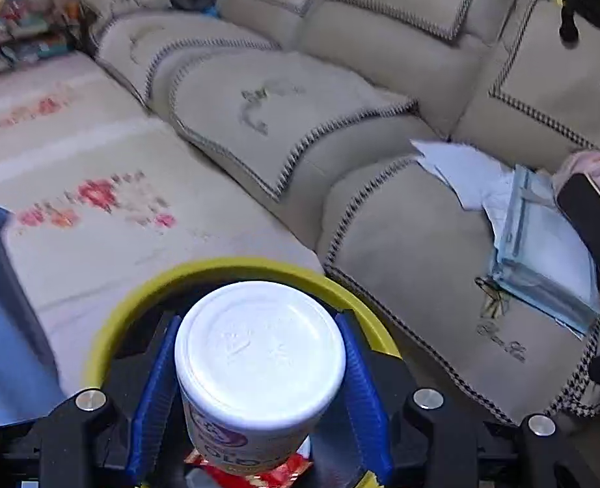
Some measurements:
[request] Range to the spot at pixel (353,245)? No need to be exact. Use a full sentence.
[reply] The spot at pixel (353,245) lies at roughly 84 centimeters from the camera.
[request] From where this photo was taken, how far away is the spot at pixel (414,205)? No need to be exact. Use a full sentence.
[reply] From where the picture was taken, the spot at pixel (414,205) is about 80 centimeters away.
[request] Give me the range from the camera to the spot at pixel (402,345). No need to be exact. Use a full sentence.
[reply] Relative to the camera, the spot at pixel (402,345) sits at a depth of 89 centimeters.
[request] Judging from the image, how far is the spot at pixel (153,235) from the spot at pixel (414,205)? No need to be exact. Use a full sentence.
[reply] The actual distance between the spot at pixel (153,235) and the spot at pixel (414,205) is close to 64 centimeters.
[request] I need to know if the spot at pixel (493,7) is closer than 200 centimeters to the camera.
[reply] Yes
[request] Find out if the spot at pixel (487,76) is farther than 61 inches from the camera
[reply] No
